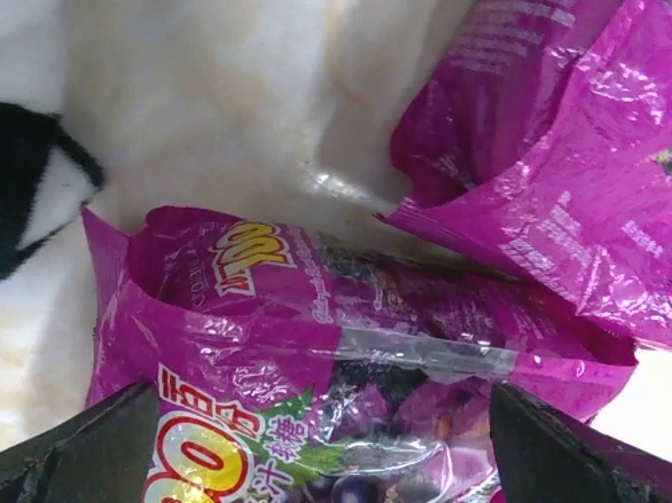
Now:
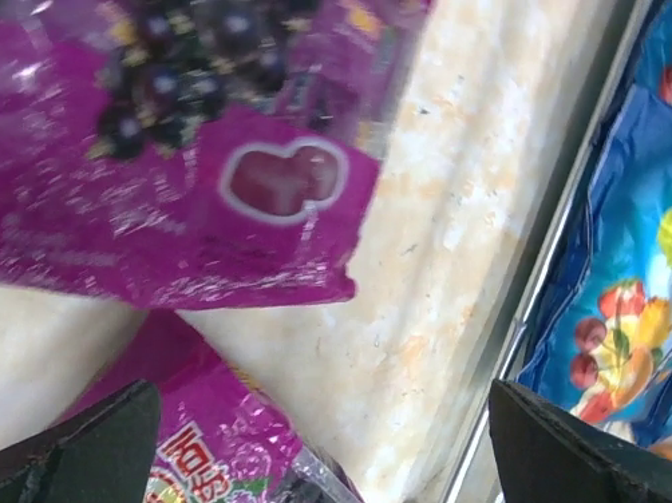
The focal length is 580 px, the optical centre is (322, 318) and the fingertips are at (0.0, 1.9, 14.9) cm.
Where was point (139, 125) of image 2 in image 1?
out of view
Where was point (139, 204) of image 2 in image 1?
[642, 217]
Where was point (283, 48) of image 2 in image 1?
out of view
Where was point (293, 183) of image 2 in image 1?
out of view
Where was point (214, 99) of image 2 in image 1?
out of view
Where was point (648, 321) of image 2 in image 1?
out of view
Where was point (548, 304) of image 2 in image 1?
out of view
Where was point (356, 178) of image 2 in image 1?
out of view
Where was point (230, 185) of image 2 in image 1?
out of view
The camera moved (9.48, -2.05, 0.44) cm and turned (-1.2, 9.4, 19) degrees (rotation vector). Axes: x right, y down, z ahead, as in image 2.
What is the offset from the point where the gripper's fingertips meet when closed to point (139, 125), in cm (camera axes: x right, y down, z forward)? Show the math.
Match in image 1: out of view, so can't triangulate
Estimated depth ≈ 14.7 cm
Right of the camera = (x - centre x) · depth / focal length = (139 - 322) · 14.7 / 580 = -4.6 cm
Down from the camera = (y - centre y) · depth / focal length = (125 - 318) · 14.7 / 580 = -4.9 cm
Offset = (right, down, depth) - fingertips = (-4.6, -4.9, 14.7) - (0.0, 1.9, 14.9) = (-4.6, -6.8, -0.2) cm
If I closed now, would that point be between the fingertips? no
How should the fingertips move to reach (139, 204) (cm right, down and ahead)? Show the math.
Match in image 1: (642, 217)
Lens distortion: small
Without the rotation = (642, 217) rotated by (1.2, -9.4, -19) degrees = (482, 134)
Parallax in x = 482 - 139 = 343 px
Pixels from centre = 482 - 322 = 160 px
Depth = (focal length · move right - pixels from centre · move ahead) / parallax = (580 · 9.48 - 160 · 0.44) / 343 = (5498.4 - 70.4) / 343 = 5428 / 343 = 15.8 cm
Right of the camera = (x - centre x) · depth / focal length = (139 - 322) · 15.8 / 580 = -5.0 cm
Down from the camera = (y - centre y) · depth / focal length = (204 - 318) · 15.8 / 580 = -3.1 cm
Offset = (right, down, depth) - fingertips = (-5.0, -3.1, 15.8) - (0.0, 1.9, 14.9) = (-5.0, -5.0, 0.9) cm
If I closed now, would that point be between the fingertips? no
